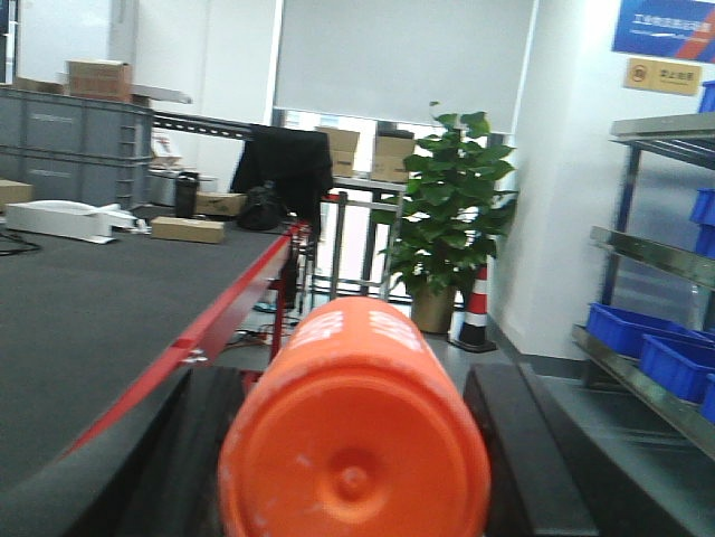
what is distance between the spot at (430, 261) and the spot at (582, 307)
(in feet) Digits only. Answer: 2.8
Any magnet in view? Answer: no
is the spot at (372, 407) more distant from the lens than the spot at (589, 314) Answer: no
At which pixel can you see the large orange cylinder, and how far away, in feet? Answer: (358, 448), 0.3 feet
